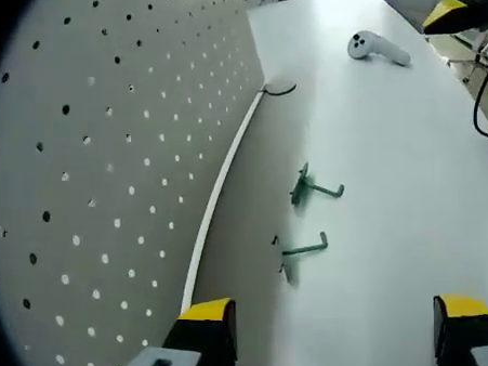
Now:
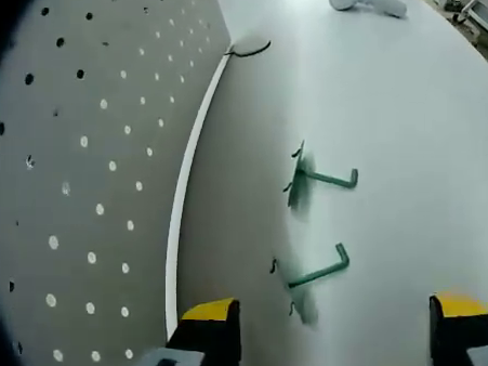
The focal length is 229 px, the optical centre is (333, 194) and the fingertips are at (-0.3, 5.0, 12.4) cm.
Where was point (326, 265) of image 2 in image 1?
[311, 244]
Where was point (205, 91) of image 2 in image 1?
[239, 124]
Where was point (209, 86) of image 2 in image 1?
[243, 119]
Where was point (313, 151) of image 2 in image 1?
[316, 171]
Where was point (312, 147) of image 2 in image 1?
[315, 168]
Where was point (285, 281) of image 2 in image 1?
[281, 250]
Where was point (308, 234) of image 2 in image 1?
[303, 224]
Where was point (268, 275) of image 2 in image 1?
[270, 246]
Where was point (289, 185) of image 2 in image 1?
[294, 190]
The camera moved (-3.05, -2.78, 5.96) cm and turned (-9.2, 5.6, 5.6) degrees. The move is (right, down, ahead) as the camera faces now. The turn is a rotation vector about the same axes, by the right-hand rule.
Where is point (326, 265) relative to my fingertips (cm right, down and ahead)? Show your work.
Match in image 1: (311, 244)
Lens distortion: small
Without the rotation = (311, 244) rotated by (9.2, -5.6, -5.6) degrees = (292, 210)
Parallax in y = 210 - 265 = -55 px
Pixels from centre = 210 - 194 = 16 px
Depth = (focal length * move down - pixels from centre * move ahead) / parallax = (229 * (-2.78) - 16 * 5.96) / (-55) = (-636.62 - 95.36) / (-55) = -731.98 / (-55) = 13.3 cm
Right of the camera: about -0.4 cm
Down from the camera: about 4.3 cm
From the fingertips = (right, down, depth) - fingertips = (-0.4, 4.3, 13.3) - (-0.3, 5.0, 12.4) = (-0.1, -0.7, 0.9) cm
Is that point where the fingertips would close? maybe
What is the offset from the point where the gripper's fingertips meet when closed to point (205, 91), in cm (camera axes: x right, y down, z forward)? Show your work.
Match in image 1: (239, 124)
Lens distortion: too large to triangulate
Depth: about 19.2 cm
Right of the camera: about -13.2 cm
Down from the camera: about -10.6 cm
From the fingertips = (right, down, depth) - fingertips = (-13.2, -10.6, 19.2) - (-0.3, 5.0, 12.4) = (-12.9, -15.6, 6.8) cm
Is that point where the fingertips would close? no
